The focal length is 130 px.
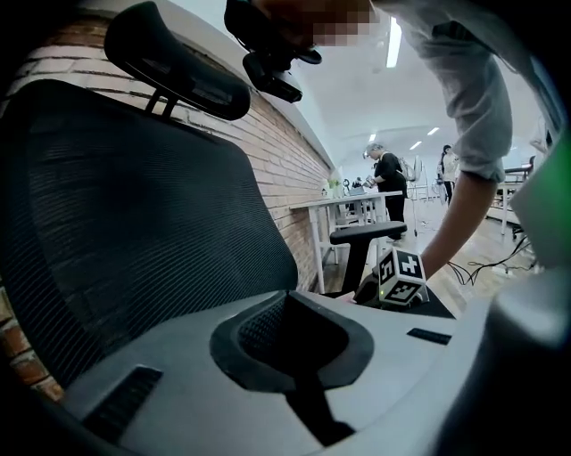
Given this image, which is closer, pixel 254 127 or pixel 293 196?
pixel 254 127

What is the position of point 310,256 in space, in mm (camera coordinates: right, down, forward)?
(197, 287, 1156)

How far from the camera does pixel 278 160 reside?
774 mm

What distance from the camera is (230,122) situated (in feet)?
1.43

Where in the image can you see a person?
(387, 174)

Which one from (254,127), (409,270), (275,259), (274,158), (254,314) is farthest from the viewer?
(274,158)

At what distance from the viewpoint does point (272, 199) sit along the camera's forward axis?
68.8 centimetres

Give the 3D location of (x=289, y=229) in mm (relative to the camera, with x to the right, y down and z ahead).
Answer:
(11, 30, 845)

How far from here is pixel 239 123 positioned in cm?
48.0

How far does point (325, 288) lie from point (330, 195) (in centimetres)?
87.9

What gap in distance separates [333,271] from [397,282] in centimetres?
137.8

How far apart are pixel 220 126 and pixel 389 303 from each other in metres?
0.71

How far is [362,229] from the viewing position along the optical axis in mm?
440

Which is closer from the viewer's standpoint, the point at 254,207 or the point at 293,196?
the point at 254,207

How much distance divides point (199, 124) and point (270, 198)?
44.3 centimetres

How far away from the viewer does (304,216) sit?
1096 mm

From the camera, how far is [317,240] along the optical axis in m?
0.86

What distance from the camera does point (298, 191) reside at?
102.4cm
